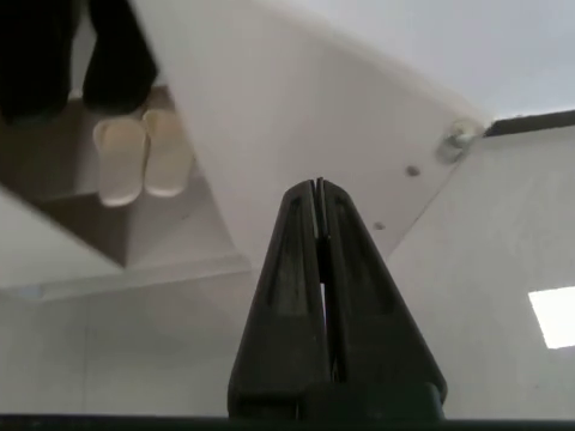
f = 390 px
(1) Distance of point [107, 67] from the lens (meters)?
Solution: 0.461 m
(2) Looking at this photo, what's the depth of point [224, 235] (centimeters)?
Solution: 86.7 cm
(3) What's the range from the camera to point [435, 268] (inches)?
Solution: 37.2 in
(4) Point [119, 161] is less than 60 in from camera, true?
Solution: yes
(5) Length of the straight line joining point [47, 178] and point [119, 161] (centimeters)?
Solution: 14.1 cm
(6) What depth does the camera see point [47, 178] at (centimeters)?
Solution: 70.2 cm
